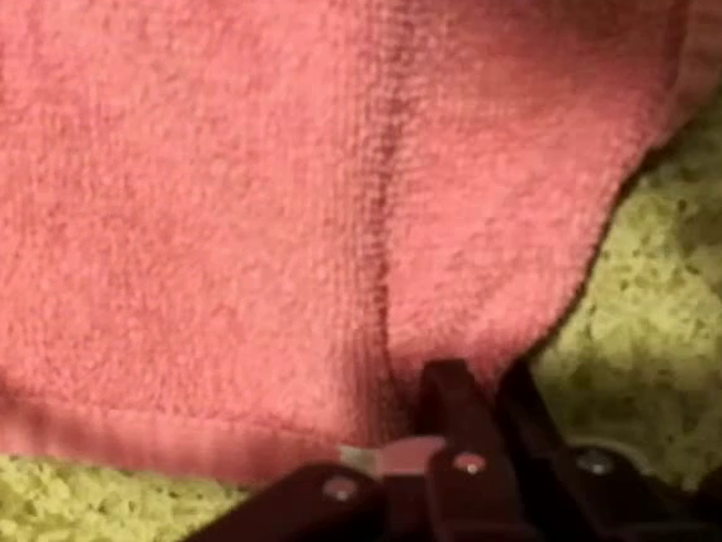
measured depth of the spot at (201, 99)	167 mm.
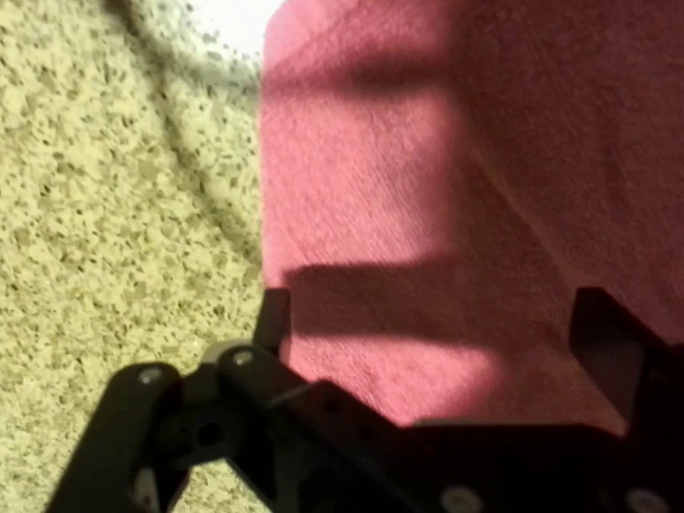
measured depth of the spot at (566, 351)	187 mm.
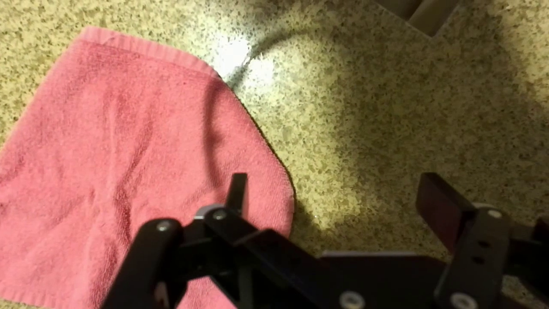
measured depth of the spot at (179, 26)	277 mm.
